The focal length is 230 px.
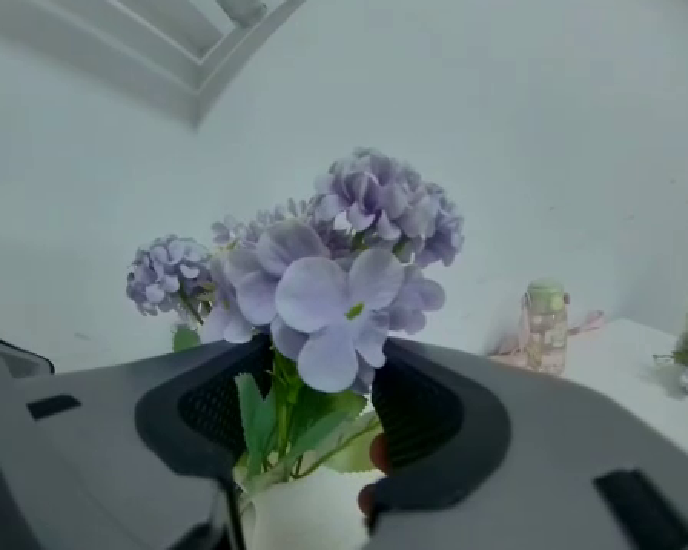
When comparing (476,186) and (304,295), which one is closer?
(304,295)

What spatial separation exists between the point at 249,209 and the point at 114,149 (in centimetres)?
42.2

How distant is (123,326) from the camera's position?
0.43 metres

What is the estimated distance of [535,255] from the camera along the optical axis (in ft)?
1.55

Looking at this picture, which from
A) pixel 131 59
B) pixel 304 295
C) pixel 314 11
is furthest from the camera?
pixel 314 11

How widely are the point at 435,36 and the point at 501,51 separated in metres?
0.20

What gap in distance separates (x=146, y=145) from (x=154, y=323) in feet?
1.71

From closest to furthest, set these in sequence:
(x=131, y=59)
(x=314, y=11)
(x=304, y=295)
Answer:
(x=304, y=295)
(x=131, y=59)
(x=314, y=11)

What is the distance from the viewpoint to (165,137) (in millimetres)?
531

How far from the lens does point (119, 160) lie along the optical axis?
15.66 inches

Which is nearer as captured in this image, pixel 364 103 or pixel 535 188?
pixel 535 188

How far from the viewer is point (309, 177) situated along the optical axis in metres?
0.57

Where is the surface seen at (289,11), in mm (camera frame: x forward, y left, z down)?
(496, 180, -945)

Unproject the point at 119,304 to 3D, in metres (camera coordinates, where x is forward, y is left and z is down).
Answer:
(0.423, 0.533, 0.100)

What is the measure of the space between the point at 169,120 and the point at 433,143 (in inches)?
32.79

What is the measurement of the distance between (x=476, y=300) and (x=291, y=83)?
792mm

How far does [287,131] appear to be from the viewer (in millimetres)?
566

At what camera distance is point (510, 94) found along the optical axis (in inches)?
16.44

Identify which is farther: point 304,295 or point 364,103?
point 364,103

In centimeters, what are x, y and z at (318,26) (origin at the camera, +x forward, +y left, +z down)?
(49.0, 6.5, -79.8)

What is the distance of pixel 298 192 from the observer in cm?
58.2

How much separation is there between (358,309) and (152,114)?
875 mm

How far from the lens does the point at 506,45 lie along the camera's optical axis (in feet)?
1.26
